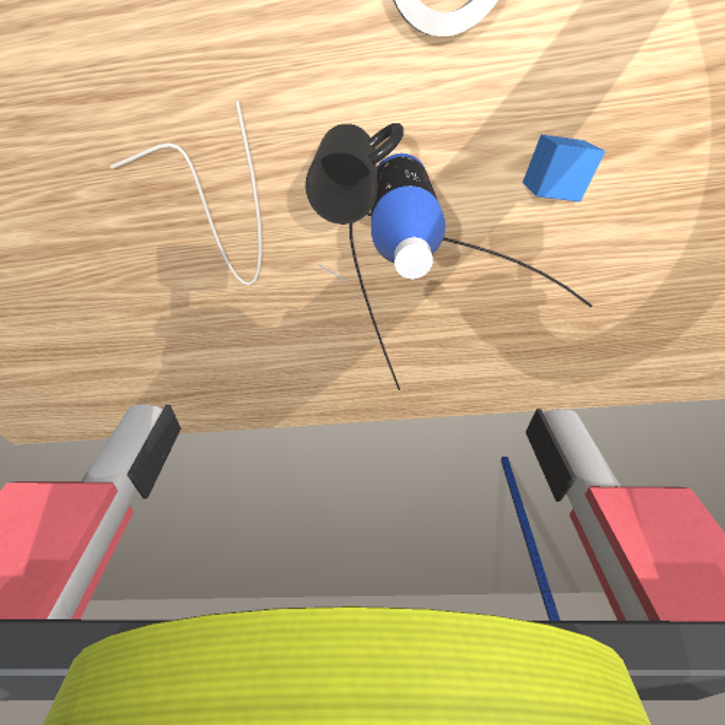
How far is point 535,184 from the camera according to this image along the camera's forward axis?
1.293ft

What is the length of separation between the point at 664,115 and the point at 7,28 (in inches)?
26.15

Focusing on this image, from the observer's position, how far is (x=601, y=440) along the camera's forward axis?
80.15 inches

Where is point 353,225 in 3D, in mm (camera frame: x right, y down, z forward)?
(-13, -178, 466)

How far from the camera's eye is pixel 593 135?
1.291ft

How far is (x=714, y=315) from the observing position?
1.812ft

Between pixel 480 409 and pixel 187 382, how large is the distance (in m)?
0.557

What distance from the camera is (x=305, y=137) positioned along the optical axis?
15.69 inches

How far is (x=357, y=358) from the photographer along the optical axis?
0.626m

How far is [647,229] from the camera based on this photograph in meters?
0.464

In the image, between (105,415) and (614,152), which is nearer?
(614,152)

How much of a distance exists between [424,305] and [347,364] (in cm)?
17.3

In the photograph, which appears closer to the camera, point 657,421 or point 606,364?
point 606,364

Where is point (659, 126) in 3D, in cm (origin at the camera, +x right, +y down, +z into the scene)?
(31.9, -25.4, 38.7)

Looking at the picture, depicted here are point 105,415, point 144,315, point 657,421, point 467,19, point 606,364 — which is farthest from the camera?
point 657,421

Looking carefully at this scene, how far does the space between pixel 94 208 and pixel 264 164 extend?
232 millimetres

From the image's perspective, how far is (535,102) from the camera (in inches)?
14.71
